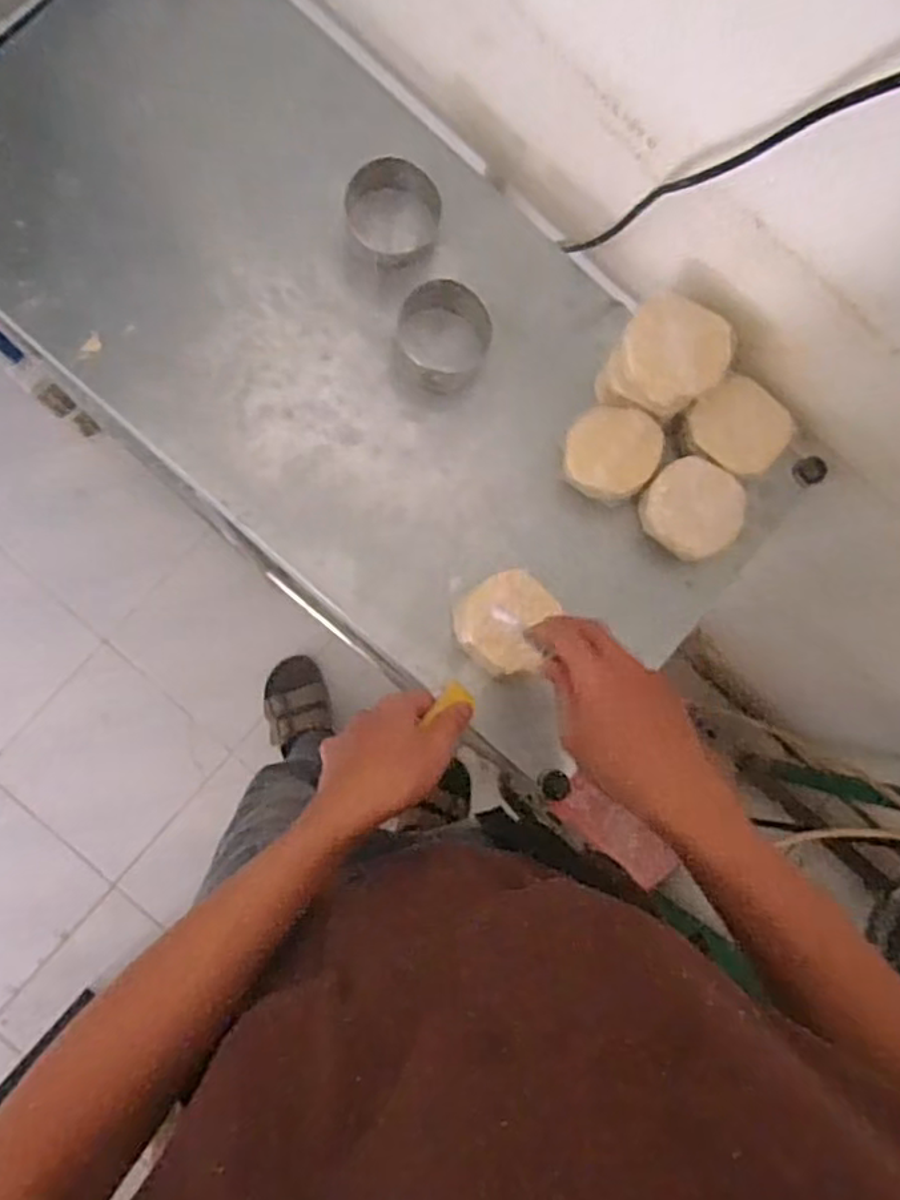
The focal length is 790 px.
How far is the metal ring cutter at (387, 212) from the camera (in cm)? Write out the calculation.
Edges: (393, 156), (393, 267)
Physical size parallel to the image plane ≈ 9.7 cm
Apparent size = 267 − 156 = 111 px
Depth = focal length × physical size ÷ apparent size = 790 × 9.7 ÷ 111 = 69.0 cm
